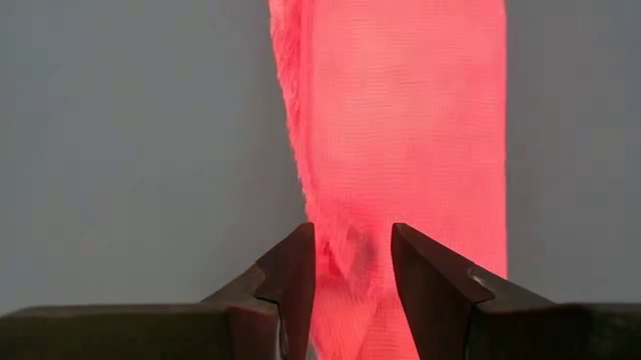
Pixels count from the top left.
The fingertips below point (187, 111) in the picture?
yes
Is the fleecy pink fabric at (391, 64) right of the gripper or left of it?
right
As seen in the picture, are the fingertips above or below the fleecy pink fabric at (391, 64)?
below
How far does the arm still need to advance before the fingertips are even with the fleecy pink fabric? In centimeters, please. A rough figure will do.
approximately 7 centimeters
